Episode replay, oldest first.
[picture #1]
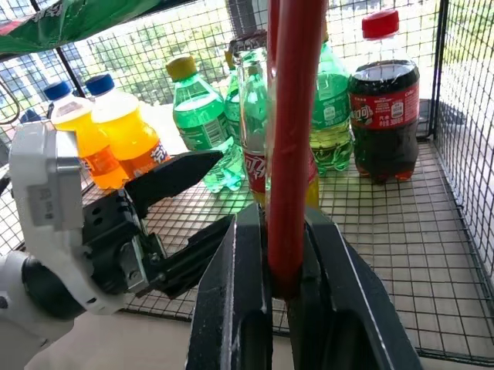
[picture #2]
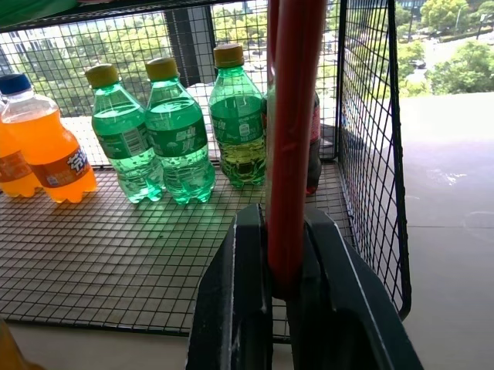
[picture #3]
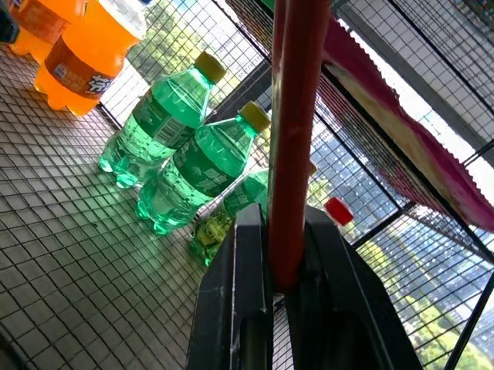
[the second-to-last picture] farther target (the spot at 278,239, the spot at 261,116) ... the spot at 261,116
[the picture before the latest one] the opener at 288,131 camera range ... 0.055 m
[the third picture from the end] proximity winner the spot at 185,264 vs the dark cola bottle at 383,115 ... the spot at 185,264
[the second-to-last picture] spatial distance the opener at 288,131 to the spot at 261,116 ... 0.275 m
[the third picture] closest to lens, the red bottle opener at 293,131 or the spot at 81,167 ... the red bottle opener at 293,131
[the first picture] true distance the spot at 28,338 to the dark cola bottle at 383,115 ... 0.287 m
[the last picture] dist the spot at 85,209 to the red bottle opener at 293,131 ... 0.222 m
